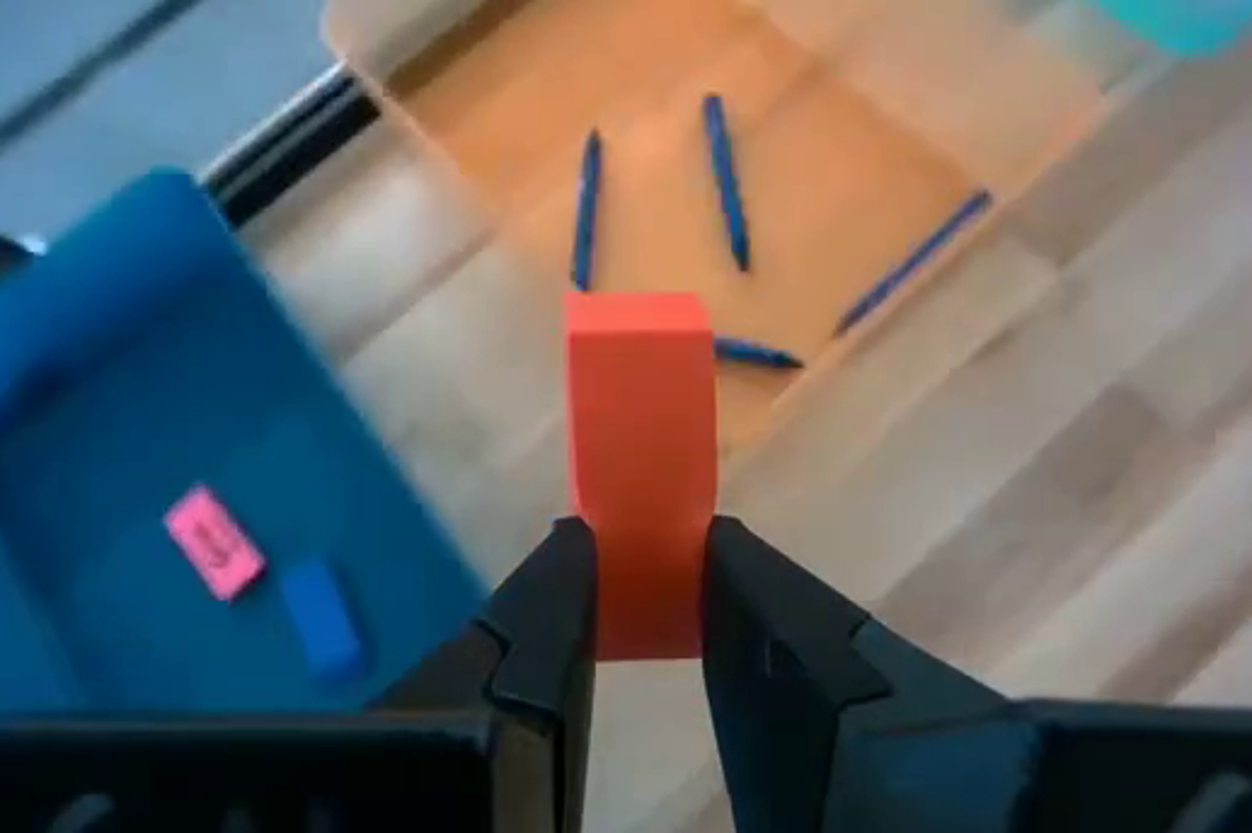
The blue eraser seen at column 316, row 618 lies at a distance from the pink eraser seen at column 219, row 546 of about 0.054 metres.
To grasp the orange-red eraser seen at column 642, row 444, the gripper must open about 0.018 metres.
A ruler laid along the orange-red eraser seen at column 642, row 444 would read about 0.046 metres.
